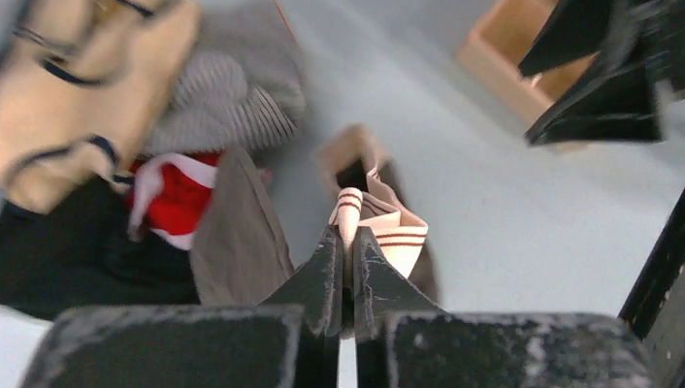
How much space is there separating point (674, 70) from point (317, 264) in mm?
229

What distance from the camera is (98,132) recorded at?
0.373m

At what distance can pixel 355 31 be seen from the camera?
43.8 centimetres

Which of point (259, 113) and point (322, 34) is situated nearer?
point (259, 113)

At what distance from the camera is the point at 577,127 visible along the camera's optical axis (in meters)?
0.264

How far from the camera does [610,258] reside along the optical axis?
434mm

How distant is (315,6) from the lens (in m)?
0.438

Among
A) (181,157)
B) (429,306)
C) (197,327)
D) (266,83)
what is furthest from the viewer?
(266,83)

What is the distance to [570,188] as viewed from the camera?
1.435 feet

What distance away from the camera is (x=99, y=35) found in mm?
400

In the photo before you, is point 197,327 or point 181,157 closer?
point 197,327

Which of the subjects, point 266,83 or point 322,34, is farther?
point 322,34

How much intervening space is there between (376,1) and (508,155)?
0.217 metres

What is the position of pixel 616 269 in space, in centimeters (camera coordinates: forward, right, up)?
(43.4, 29.2, -8.0)

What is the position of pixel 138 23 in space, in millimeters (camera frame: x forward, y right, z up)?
(397, -194, 162)

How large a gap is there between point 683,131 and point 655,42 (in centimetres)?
34.2

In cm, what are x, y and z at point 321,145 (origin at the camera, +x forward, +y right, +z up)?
(42.8, -2.1, 5.0)

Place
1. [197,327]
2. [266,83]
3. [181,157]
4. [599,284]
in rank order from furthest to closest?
[599,284]
[266,83]
[181,157]
[197,327]

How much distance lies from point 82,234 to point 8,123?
123mm

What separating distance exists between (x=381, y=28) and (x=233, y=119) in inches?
7.61

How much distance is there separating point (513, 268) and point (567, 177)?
11.5cm

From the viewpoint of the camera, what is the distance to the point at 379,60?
437 mm

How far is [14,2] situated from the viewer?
0.426 m
